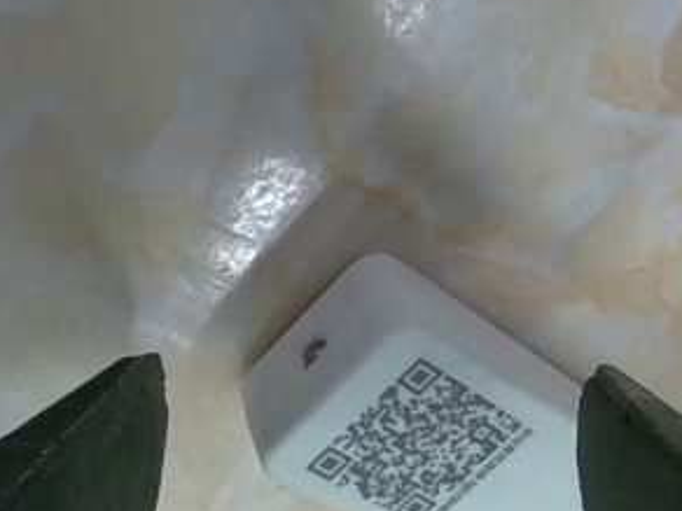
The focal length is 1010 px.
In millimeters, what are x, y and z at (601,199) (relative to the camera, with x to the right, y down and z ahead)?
(43, -9, 167)

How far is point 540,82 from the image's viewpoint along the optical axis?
151 mm

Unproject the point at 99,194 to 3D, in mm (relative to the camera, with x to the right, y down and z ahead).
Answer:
(-34, -9, 143)

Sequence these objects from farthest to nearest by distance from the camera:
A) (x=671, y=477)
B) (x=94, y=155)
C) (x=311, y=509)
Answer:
(x=311, y=509), (x=94, y=155), (x=671, y=477)

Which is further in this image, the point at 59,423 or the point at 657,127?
the point at 657,127

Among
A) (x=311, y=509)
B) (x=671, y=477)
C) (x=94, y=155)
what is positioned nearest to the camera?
(x=671, y=477)

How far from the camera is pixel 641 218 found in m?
0.171

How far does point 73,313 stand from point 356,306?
0.043 m

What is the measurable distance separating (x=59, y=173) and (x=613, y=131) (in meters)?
0.085

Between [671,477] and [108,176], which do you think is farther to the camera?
[108,176]

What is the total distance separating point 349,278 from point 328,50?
3.6 cm

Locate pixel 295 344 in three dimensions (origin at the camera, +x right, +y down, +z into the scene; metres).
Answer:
(-0.007, 0.014, 0.158)

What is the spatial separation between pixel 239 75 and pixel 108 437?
5.2cm

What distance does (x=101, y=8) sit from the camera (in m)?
0.129

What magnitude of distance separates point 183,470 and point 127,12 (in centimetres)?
8.2

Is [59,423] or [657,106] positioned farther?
[657,106]

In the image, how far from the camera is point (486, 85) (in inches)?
5.88

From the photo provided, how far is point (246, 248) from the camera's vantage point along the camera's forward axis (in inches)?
6.07

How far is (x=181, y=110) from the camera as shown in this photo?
0.139 m

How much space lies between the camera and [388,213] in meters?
0.157

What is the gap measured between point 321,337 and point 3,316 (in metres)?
0.047

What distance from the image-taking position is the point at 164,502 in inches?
7.04

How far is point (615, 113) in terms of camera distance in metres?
0.158
